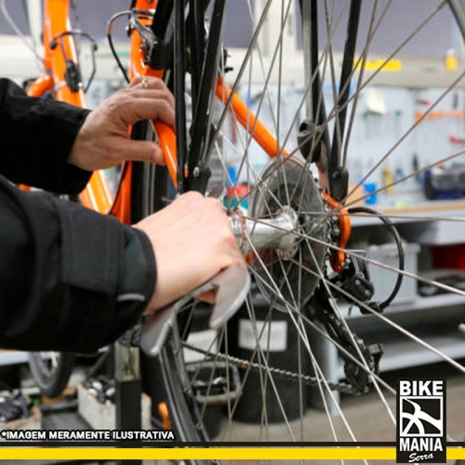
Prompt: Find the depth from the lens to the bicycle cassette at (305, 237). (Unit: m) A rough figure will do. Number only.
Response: 0.88

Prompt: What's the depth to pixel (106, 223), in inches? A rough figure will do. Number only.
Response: 26

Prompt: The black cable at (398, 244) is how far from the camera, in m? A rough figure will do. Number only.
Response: 0.89

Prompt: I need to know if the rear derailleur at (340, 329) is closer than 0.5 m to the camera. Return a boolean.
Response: False

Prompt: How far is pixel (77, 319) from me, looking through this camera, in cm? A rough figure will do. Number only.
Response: 66

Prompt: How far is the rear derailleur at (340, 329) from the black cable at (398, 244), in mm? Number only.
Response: 94

